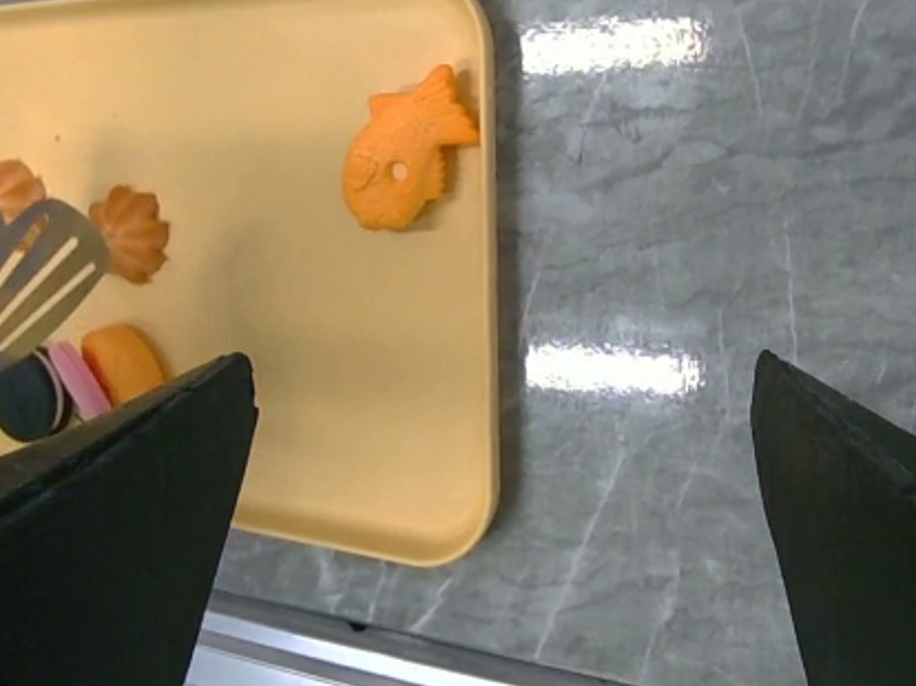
Estimate how much forward motion is left before the fingertips draw level with the yellow tray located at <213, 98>. No need to be exact.
Answer: 0.20 metres
How far ahead of your fingertips is the orange fish cookie located at <394, 167>, counting only the way the gripper faces? No need to be exact.
Answer: 0.14 metres
